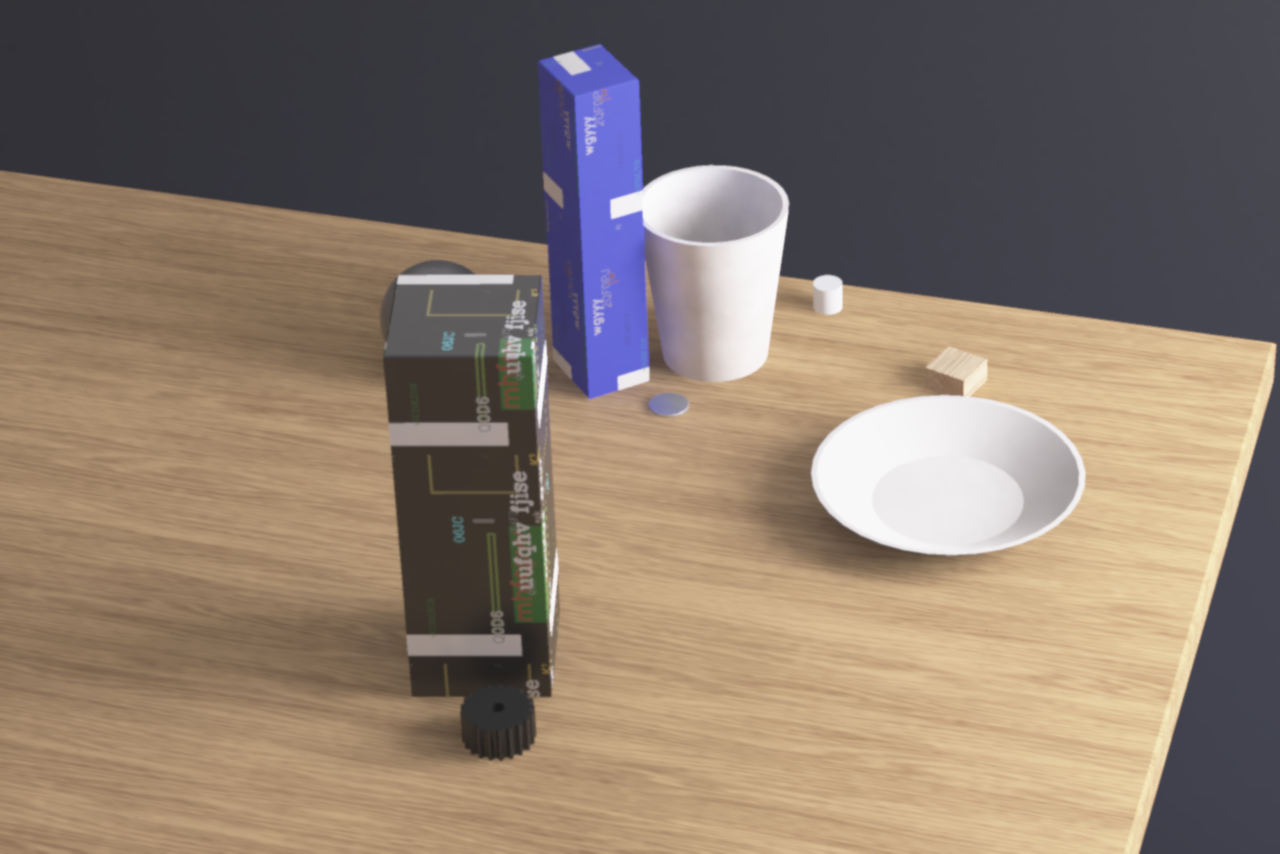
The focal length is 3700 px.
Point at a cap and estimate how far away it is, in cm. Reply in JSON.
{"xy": [827, 295], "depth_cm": 215.3}
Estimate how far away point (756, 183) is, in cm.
210.1
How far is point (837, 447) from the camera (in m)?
2.017
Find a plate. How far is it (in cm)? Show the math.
Location: (948, 475)
Endpoints: (812, 475), (1084, 475)
Apparent size = 1084 - 812 = 272 px
Real size ≈ 14.6 cm
Depth = focal length · real size / apparent size = 3700 · 14.6 / 272 = 198.6 cm
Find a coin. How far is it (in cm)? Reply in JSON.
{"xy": [668, 405], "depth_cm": 208.6}
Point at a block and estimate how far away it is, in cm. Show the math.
Location: (956, 373)
Endpoints: (929, 364), (982, 382)
Apparent size = √((982 - 929)² + (382 - 364)²) = 56 px
Real size ≈ 3.2 cm
Depth = focal length · real size / apparent size = 3700 · 3.2 / 56 = 211.4 cm
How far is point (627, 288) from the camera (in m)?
2.067
